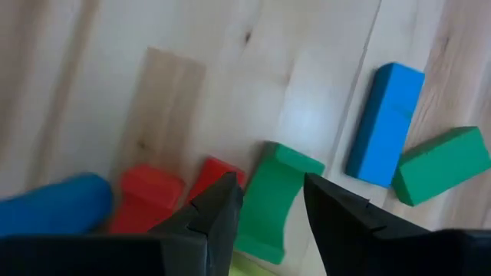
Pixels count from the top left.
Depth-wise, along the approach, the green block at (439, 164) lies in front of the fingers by 4.4 cm.
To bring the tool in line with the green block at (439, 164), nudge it right.
